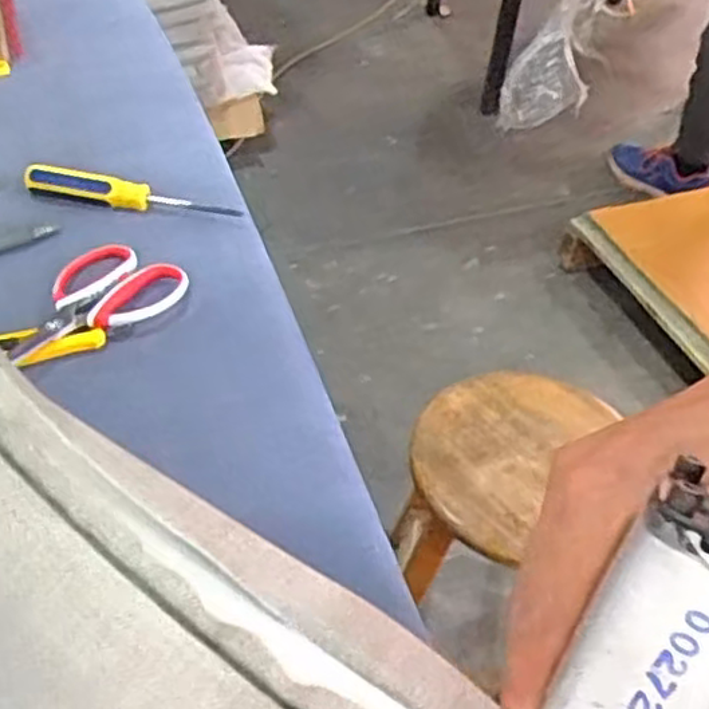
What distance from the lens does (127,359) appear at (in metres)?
0.649

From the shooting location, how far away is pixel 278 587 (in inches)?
12.26

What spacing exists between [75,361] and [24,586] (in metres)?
0.351

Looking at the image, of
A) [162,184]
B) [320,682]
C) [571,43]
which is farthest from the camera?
[571,43]

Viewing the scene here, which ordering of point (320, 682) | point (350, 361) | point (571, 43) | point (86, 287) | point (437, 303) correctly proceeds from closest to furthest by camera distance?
1. point (320, 682)
2. point (86, 287)
3. point (350, 361)
4. point (437, 303)
5. point (571, 43)

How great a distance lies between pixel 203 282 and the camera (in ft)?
2.354

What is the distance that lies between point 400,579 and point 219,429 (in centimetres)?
16.9

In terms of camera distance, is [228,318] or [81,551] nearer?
[81,551]

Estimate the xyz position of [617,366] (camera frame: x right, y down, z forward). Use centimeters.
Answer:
(51.8, 2.4, 175.2)

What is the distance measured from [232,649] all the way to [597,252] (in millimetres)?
1738

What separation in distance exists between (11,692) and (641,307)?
5.509 ft

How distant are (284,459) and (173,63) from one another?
1.944ft

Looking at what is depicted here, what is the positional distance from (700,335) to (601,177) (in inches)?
26.52

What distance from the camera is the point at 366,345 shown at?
1.732 meters

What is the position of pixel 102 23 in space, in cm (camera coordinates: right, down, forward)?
(-29.8, -39.1, 99.4)

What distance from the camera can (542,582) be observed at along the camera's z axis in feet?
0.874

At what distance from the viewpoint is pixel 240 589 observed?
30.3 cm

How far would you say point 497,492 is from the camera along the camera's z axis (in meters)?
0.967

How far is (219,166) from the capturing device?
0.857 meters

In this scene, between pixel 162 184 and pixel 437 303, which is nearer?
pixel 162 184

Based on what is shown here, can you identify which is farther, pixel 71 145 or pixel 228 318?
pixel 71 145

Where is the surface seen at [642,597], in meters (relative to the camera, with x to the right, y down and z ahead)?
(0.073, 0.062, 0.225)

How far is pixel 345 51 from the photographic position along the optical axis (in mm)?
2703
